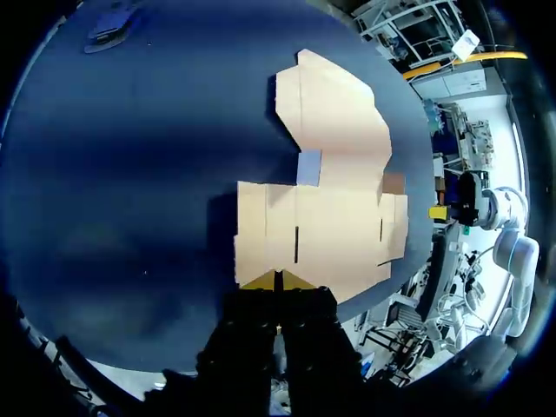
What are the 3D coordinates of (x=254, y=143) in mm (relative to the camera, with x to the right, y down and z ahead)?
(-26, -62, 180)

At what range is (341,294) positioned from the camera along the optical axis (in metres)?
0.251

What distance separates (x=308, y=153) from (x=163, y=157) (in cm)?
14.4

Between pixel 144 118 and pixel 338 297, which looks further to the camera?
pixel 338 297

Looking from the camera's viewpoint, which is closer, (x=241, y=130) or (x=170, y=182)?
(x=170, y=182)

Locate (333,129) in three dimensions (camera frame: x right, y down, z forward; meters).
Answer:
(0.074, -0.103, 0.231)

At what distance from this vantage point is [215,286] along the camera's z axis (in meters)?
0.163

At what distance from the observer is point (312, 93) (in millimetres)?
212

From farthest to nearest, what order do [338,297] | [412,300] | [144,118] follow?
[412,300]
[338,297]
[144,118]

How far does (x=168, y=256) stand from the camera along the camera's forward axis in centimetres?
14.1

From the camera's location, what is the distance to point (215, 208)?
16.3cm

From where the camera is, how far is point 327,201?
0.747ft

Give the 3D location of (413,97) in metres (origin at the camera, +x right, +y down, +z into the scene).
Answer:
(0.499, -0.395, 0.458)

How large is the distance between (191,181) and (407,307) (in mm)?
2056

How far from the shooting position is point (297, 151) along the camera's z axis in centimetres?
20.5

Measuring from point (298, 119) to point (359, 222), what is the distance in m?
0.174

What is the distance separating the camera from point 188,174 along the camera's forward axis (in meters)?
0.150

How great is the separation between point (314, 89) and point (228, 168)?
16.5 cm

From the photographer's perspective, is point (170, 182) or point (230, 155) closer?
point (170, 182)

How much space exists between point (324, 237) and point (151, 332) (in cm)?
24.1

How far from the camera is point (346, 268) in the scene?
0.252 meters

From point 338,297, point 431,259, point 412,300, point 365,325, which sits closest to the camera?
point 338,297

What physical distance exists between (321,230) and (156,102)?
0.235m
